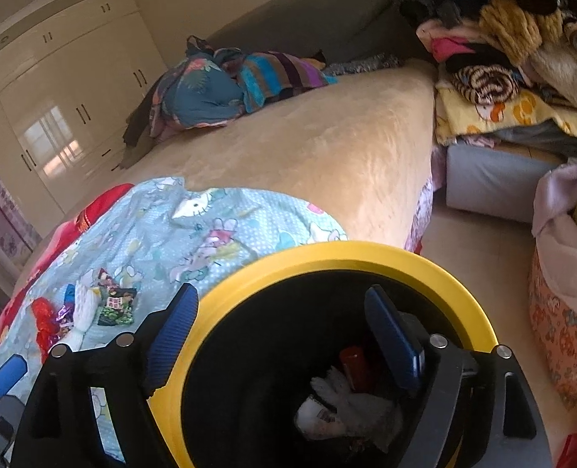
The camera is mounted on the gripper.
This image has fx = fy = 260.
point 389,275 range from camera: 206mm.
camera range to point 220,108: 957mm.
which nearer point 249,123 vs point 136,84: Point 249,123.
